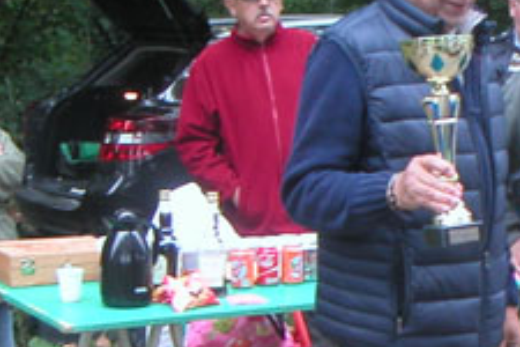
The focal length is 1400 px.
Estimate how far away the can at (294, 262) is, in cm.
500.0
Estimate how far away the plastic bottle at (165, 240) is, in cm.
485.5
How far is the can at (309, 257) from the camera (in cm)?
504.3
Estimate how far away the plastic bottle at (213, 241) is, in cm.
480.1
